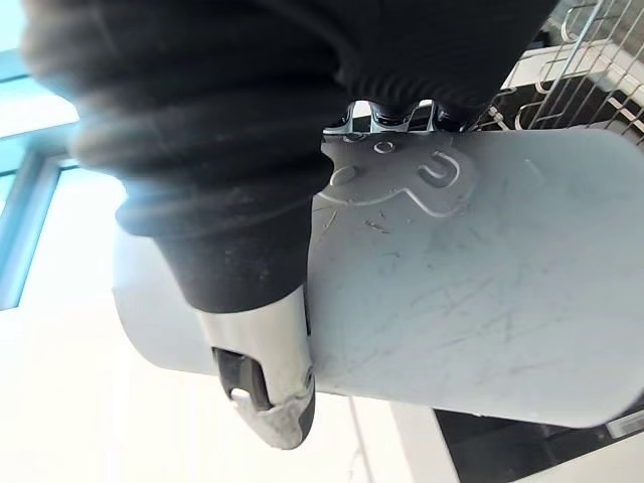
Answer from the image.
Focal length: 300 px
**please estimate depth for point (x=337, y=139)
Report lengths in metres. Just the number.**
0.10

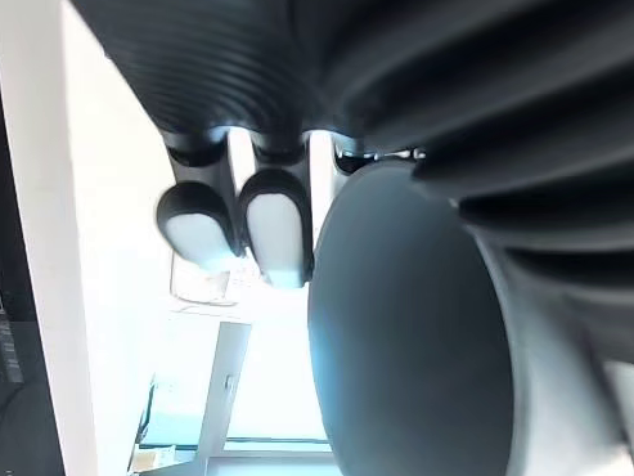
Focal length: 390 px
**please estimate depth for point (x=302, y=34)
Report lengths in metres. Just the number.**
0.06

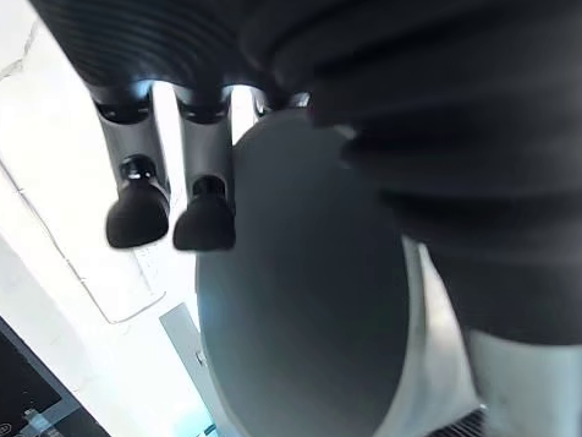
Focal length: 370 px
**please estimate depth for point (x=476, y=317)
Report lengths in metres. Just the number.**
0.08

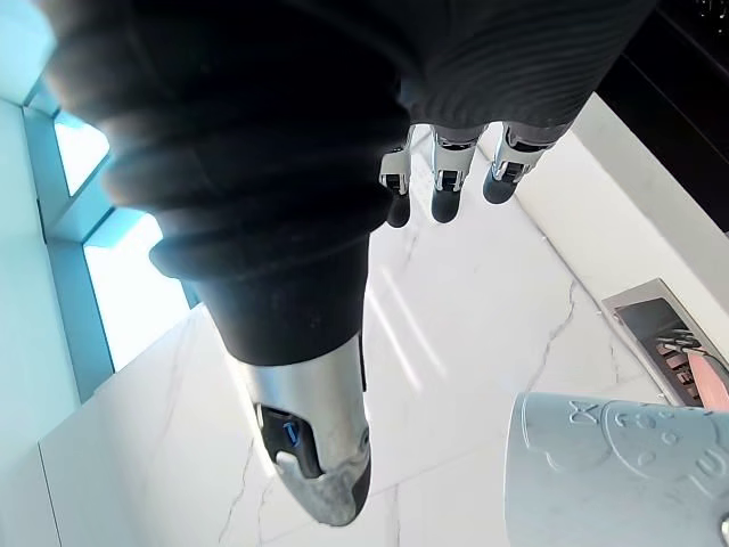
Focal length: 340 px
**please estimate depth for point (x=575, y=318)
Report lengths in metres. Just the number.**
0.60

